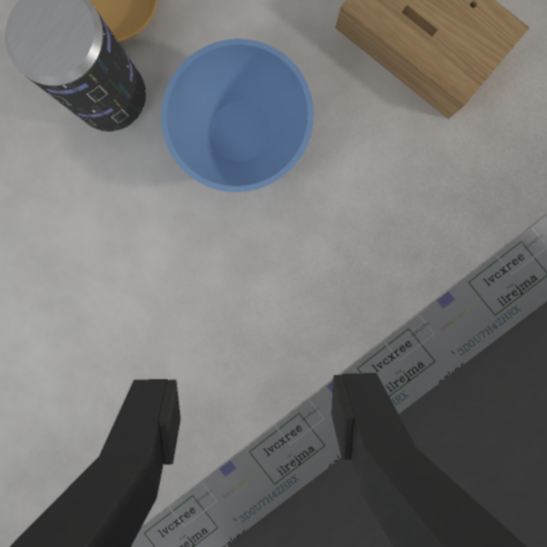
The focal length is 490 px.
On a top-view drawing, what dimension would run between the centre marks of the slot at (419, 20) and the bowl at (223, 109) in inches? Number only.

6.5

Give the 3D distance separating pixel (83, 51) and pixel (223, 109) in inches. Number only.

5.5

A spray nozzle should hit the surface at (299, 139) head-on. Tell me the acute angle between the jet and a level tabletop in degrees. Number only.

25

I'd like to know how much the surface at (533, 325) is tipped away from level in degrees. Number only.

90

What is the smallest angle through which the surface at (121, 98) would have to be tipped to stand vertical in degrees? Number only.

0

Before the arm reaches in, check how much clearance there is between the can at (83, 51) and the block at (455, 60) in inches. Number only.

6.9

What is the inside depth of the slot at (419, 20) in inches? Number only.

0.3

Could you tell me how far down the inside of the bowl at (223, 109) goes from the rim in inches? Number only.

1.7

